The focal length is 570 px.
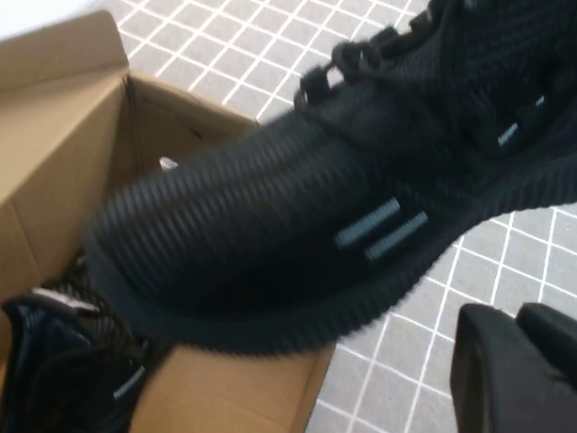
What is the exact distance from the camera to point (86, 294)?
1.199 feet

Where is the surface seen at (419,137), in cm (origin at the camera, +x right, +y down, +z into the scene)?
(4.3, -2.6, 19.0)

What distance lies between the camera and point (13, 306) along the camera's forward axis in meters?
0.316

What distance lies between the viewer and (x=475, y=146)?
19.2 cm

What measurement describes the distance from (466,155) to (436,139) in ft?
0.039

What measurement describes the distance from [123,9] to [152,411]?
0.478m

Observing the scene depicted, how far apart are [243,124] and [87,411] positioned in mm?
213

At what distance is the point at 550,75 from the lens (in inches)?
7.52

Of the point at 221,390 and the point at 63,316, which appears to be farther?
the point at 221,390

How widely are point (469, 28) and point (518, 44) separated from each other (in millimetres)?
16

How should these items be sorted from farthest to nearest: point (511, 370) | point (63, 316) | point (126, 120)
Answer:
point (126, 120)
point (63, 316)
point (511, 370)

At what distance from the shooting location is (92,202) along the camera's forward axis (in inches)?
17.33

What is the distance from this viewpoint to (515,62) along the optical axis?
0.189m

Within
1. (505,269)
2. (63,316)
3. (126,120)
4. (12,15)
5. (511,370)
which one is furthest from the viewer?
(12,15)

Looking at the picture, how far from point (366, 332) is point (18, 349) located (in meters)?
0.258

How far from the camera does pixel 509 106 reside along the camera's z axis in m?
0.192

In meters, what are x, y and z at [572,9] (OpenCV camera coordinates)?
(0.091, -0.066, 0.185)

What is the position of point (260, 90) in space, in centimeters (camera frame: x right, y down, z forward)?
(-3.1, -13.6, 62.4)

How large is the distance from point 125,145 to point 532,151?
338 mm

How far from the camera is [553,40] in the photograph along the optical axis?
0.188 metres

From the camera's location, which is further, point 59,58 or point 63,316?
point 59,58

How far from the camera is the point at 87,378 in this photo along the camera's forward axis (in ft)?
1.084

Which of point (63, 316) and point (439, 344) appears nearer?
point (63, 316)
